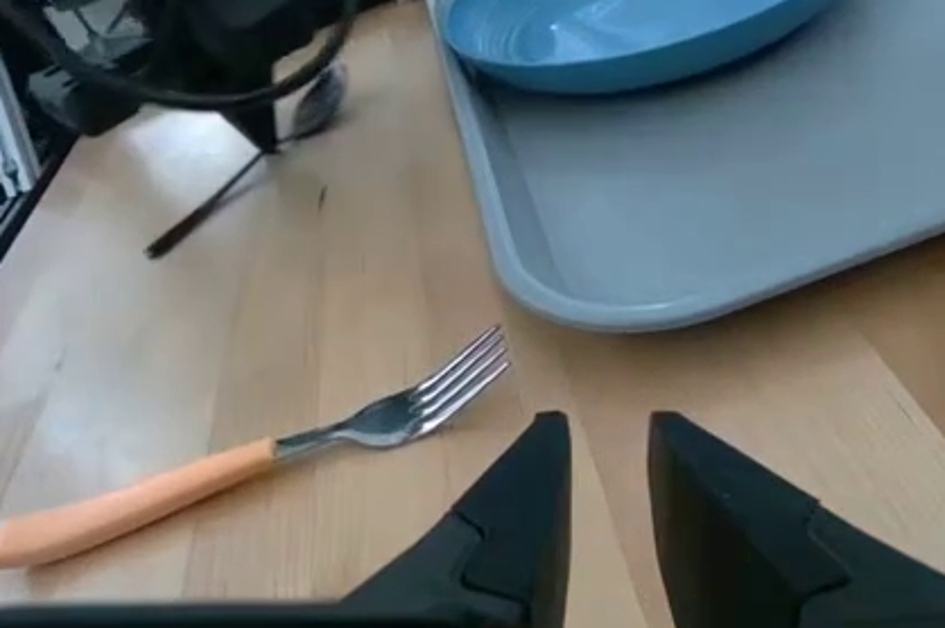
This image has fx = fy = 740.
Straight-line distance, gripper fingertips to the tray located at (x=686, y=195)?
0.220 metres.
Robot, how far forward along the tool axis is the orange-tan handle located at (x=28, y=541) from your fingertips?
0.121 metres.
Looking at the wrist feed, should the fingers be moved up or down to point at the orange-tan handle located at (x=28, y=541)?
Down.
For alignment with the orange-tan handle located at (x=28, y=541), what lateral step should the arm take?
Left by 0.198 metres.
